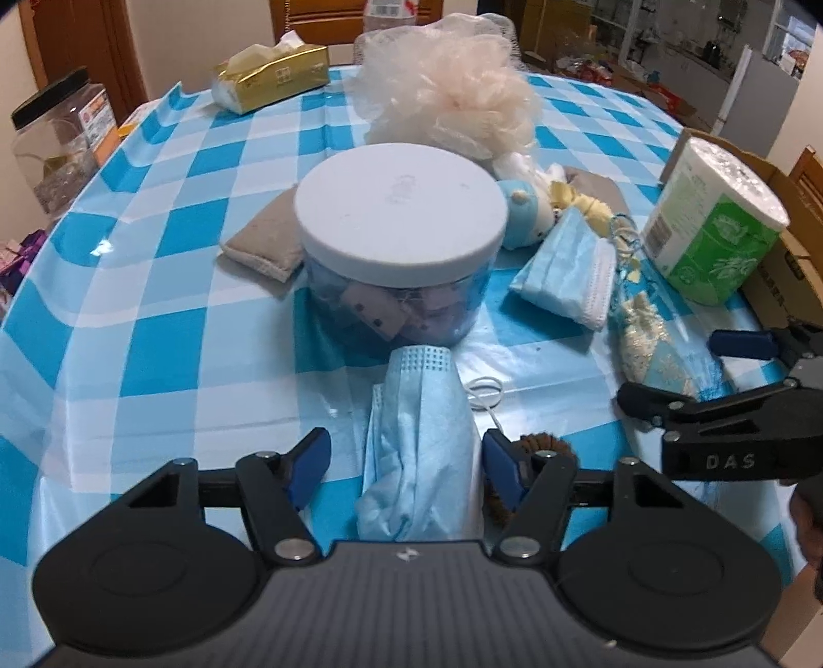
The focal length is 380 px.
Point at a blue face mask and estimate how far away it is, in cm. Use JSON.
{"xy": [421, 471], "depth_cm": 13.1}
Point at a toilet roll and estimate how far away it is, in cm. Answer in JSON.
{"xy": [715, 219], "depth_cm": 18.4}
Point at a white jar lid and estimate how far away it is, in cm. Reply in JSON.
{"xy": [384, 214], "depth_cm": 15.4}
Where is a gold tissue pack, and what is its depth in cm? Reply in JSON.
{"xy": [267, 77], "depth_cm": 34.9}
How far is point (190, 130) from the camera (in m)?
0.351
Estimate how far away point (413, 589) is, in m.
0.050
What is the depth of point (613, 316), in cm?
21.8
